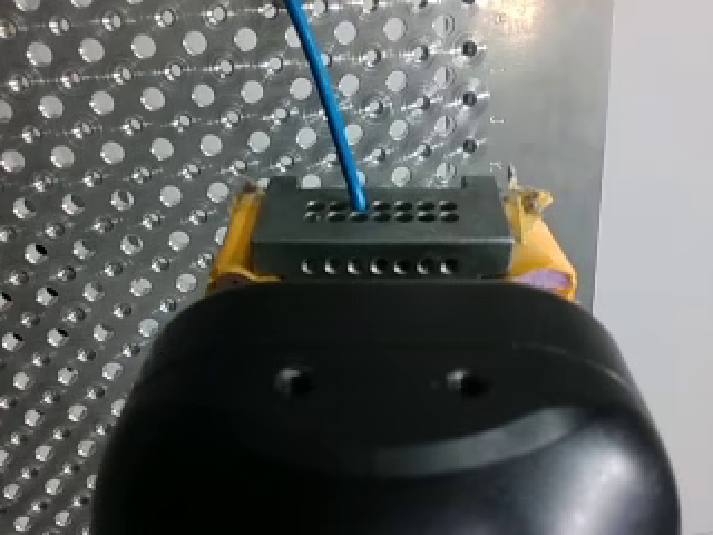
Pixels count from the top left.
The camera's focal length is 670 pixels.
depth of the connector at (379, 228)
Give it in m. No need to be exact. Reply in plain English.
Estimated at 0.11 m.
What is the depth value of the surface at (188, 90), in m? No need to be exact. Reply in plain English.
Roughly 0.27 m.
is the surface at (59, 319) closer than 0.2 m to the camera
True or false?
False.
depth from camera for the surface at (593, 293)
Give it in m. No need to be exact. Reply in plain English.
About 0.33 m.
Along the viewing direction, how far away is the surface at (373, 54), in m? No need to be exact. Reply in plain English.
Somewhere near 0.28 m.
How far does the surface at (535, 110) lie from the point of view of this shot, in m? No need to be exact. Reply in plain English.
Roughly 0.29 m from the viewpoint.
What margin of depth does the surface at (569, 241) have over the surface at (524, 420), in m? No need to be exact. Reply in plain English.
Roughly 0.25 m farther from the camera.
